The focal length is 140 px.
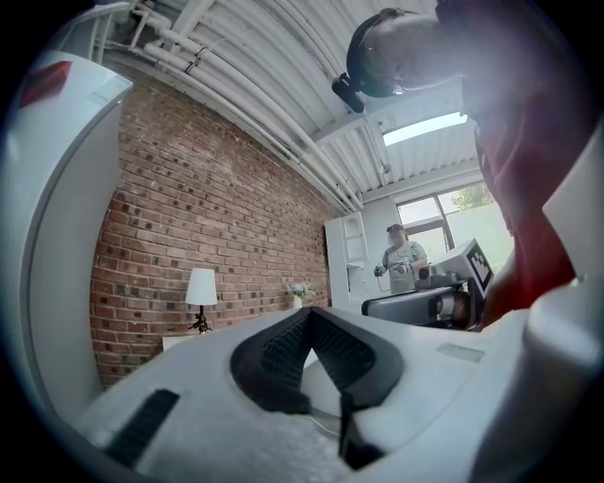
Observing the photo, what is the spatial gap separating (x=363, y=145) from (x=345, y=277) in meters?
2.005

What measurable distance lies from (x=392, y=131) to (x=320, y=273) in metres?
1.954

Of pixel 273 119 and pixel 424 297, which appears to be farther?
pixel 273 119

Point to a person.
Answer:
(404, 259)

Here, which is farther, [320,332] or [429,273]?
[429,273]

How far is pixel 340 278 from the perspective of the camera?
1824 mm

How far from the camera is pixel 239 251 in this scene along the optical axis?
1.005 metres

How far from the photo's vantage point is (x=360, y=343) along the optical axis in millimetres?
62

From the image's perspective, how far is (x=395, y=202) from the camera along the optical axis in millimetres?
2857

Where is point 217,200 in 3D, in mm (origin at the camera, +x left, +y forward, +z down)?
(641, 930, -287)

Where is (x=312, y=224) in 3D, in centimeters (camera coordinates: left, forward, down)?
(-10.4, 197.1, -20.4)

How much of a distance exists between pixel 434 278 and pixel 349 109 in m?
2.097

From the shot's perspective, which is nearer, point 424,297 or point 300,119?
point 424,297

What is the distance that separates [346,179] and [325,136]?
1.216 meters

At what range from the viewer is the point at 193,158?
0.805 meters

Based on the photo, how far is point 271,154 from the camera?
5.086 ft

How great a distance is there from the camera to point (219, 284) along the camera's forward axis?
827mm

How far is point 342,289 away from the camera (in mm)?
1778
